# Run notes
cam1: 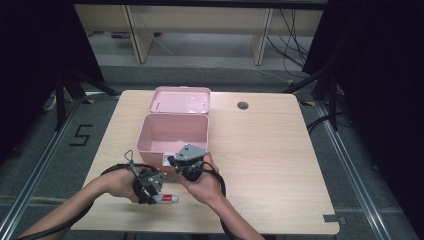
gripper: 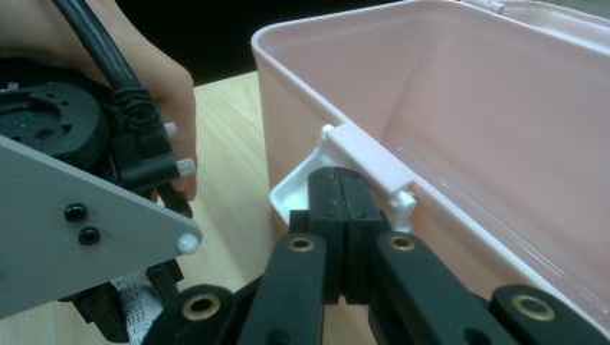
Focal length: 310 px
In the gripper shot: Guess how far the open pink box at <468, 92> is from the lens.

232 mm

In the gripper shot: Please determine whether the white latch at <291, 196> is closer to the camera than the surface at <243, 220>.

yes

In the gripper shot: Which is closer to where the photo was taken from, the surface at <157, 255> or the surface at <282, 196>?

the surface at <157, 255>

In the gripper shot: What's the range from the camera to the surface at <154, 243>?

74 mm

